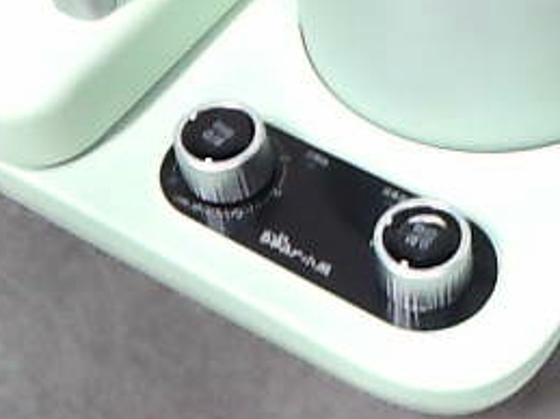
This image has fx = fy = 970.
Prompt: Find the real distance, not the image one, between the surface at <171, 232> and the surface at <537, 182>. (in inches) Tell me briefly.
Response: Measured in 3D, the distance from the surface at <171, 232> to the surface at <537, 182> is 5.3 in.

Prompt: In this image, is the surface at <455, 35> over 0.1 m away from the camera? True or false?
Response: true

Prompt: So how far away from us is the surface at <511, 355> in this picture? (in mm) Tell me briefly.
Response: The surface at <511, 355> lies at roughly 311 mm from the camera.

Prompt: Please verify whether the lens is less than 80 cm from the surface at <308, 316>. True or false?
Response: true

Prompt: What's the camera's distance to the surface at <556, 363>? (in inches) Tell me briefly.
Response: The surface at <556, 363> sits 14.4 in from the camera.

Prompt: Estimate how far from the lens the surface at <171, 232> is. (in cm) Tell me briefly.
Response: The camera sees the surface at <171, 232> at a depth of 35.7 cm.

